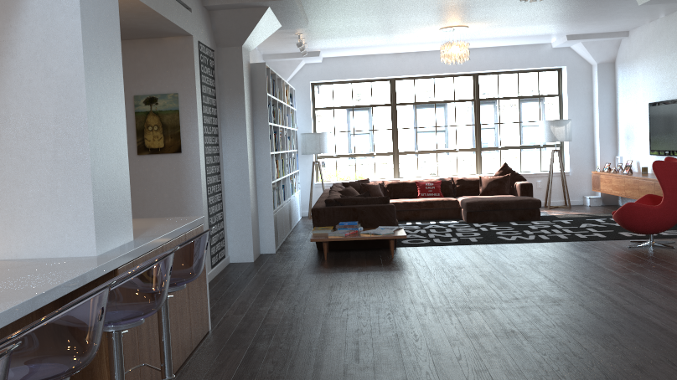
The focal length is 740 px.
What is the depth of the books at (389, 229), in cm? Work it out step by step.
Edges: (377, 229), (402, 228)
Real size ≈ 30.5 cm
Apparent size = sqrt((402 - 377)^2 + (229 - 228)^2) = 25 px
Depth = focal length * real size / apparent size = 740 * 30.5 / 25 = 902.8 cm
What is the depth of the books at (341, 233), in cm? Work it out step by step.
Edges: (328, 233), (359, 232)
Real size ≈ 36.9 cm
Apparent size = sqrt((359 - 328)^2 + (233 - 232)^2) = 31 px
Depth = focal length * real size / apparent size = 740 * 36.9 / 31 = 880.8 cm
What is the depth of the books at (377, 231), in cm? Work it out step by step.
Edges: (361, 231), (393, 231)
Real size ≈ 37.3 cm
Apparent size = 393 - 361 = 32 px
Depth = focal length * real size / apparent size = 740 * 37.3 / 32 = 862.6 cm
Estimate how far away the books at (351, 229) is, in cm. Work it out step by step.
Edges: (336, 229), (363, 228)
Real size ≈ 32.8 cm
Apparent size = sqrt((363 - 336)^2 + (229 - 228)^2) = 27 px
Depth = focal length * real size / apparent size = 740 * 32.8 / 27 = 899.0 cm
